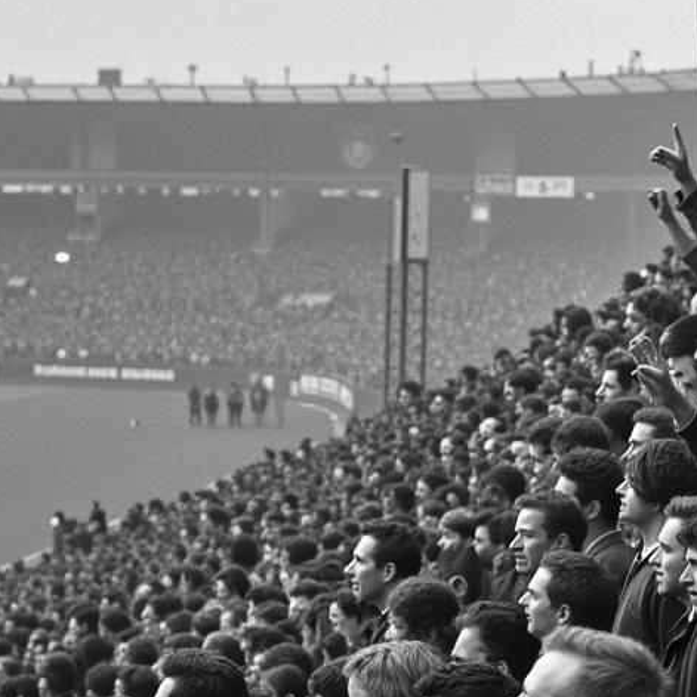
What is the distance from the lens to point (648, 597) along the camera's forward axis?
6518 mm

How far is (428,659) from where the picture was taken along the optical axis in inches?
248

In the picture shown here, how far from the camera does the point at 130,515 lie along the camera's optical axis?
2919cm

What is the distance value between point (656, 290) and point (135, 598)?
5.43 meters

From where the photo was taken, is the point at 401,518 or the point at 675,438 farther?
the point at 401,518

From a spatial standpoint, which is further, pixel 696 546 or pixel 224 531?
pixel 224 531

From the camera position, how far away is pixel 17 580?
2796cm

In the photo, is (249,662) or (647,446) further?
(249,662)

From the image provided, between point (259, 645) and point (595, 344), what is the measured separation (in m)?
6.53

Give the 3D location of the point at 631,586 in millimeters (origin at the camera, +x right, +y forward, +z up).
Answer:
(864, 6623, -729)

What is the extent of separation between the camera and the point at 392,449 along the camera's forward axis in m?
21.7

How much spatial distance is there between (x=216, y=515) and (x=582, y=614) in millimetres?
14951

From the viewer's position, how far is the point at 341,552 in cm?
1371

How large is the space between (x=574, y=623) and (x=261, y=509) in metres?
16.1

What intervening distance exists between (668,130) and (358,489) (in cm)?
5872

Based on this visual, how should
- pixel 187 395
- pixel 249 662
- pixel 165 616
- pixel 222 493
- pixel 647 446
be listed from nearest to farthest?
pixel 647 446, pixel 249 662, pixel 165 616, pixel 222 493, pixel 187 395

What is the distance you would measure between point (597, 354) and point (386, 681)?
10294 millimetres

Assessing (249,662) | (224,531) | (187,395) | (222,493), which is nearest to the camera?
(249,662)

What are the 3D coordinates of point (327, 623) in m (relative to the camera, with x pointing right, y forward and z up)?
(-0.10, 11.01, -1.41)

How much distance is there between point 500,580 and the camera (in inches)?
350

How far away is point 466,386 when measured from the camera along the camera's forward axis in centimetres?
2357

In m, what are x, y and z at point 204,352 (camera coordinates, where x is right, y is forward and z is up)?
(-4.80, 72.36, -0.15)

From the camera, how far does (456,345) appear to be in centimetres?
7175
